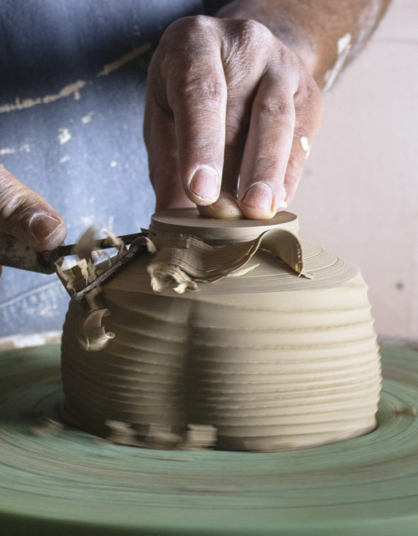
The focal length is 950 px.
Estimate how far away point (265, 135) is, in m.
0.575
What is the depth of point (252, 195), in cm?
54.0
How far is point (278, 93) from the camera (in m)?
0.601
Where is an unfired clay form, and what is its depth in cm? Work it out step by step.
Location: (229, 351)
Opposite edges: (62, 365), (374, 340)
Size in the image = √((374 - 62)² + (365 - 340)²) = 313 px
Actual size ≈ 16.0 cm
Distance = focal length × actual size / size in the image = 950 × 16.0 / 313 = 48.6 cm
